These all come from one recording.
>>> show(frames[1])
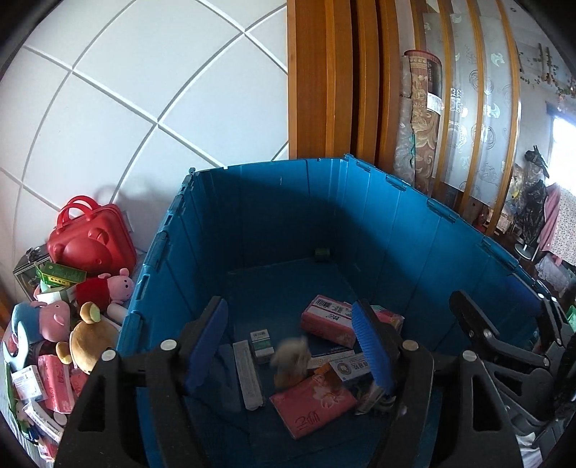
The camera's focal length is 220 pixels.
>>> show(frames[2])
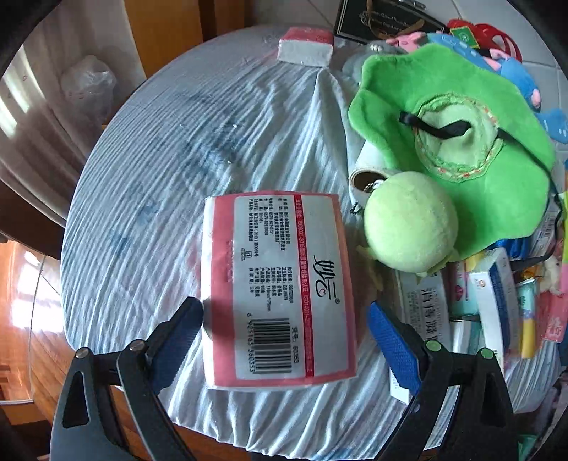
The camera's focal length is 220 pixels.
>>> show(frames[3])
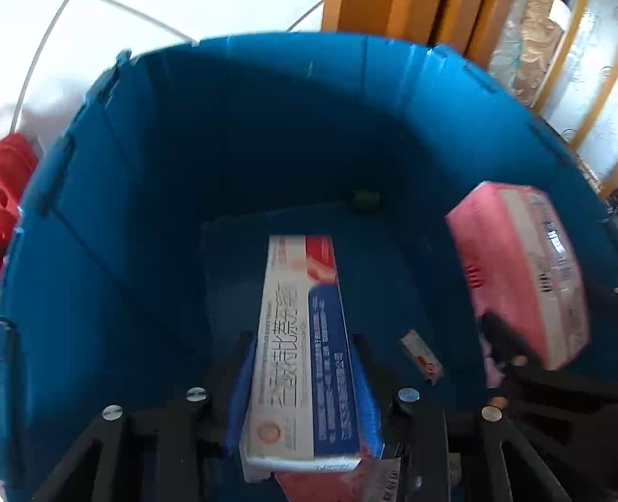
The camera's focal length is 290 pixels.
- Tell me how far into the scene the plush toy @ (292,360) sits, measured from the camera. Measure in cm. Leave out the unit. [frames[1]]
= 34.2
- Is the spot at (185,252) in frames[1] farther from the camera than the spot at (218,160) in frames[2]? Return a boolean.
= True
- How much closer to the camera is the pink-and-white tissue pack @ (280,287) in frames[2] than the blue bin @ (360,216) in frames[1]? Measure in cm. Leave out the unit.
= 38.0
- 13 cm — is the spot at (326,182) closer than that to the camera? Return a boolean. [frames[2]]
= False
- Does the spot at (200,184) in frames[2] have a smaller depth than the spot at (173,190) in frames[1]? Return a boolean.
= True
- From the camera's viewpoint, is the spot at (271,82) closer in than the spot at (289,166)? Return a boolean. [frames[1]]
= False
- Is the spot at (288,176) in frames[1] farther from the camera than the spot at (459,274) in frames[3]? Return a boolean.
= True
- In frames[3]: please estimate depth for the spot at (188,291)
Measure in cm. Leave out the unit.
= 30.6
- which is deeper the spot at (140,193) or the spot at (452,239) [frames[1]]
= spot at (140,193)
